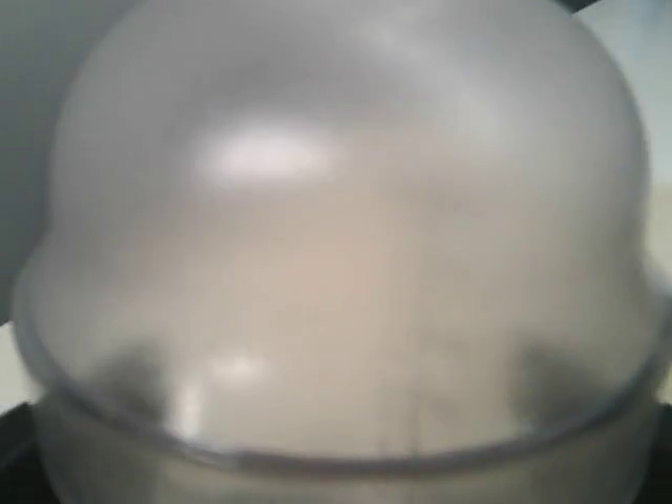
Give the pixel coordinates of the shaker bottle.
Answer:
(336, 242)

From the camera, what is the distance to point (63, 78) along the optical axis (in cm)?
76.1

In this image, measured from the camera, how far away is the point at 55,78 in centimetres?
75.3
